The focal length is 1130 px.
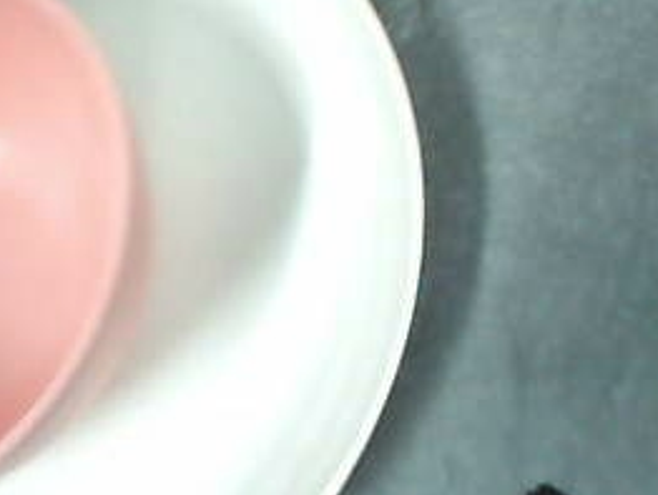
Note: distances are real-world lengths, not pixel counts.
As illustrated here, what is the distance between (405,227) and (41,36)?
8.9 centimetres

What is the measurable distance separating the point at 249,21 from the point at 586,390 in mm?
117

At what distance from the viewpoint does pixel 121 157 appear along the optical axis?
0.23m

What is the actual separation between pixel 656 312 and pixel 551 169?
39 mm

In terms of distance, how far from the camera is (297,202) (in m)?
0.26

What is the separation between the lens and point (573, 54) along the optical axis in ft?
0.87

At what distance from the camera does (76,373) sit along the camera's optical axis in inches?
8.54

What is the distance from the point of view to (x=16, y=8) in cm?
23.8

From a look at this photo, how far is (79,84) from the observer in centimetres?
24.3

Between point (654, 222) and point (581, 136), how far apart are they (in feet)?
0.08

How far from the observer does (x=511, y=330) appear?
0.819 feet

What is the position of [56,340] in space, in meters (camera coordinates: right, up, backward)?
(-0.065, -0.022, -0.265)

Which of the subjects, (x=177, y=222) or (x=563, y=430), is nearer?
(x=563, y=430)

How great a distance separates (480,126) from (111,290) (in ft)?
0.32

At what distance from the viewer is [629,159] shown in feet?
0.84

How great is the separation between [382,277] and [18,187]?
10.2cm

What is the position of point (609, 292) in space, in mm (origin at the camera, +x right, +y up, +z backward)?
(59, -10, -247)

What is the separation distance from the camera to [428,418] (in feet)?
0.81

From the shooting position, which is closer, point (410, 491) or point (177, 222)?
point (410, 491)

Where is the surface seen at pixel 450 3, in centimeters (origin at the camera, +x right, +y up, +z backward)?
(2.9, 5.8, -27.5)
